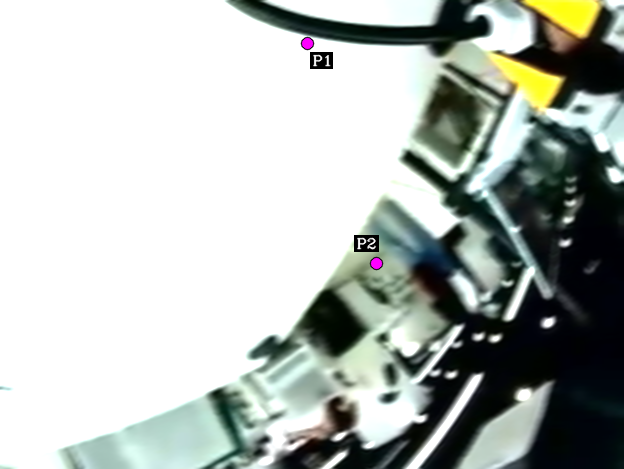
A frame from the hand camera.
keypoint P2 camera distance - 4.918 meters
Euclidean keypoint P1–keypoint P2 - 4.723 meters
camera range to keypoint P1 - 0.309 meters
